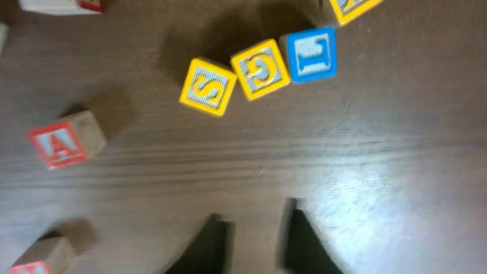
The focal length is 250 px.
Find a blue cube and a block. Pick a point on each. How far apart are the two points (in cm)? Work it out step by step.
Blue cube: at (310, 44), depth ≈ 15.5 cm
Block: at (257, 63), depth ≈ 15.7 cm
Gap in the image plane ≈ 3.5 cm
Depth gap = 15.7 - 15.5 = 0.2 cm
Distance = √(gap in the image plane² + depth gap²) = √(3.5² + 0.2²) = 3.5 cm
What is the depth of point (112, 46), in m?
0.18
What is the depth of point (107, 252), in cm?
24.4
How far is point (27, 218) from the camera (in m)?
0.22
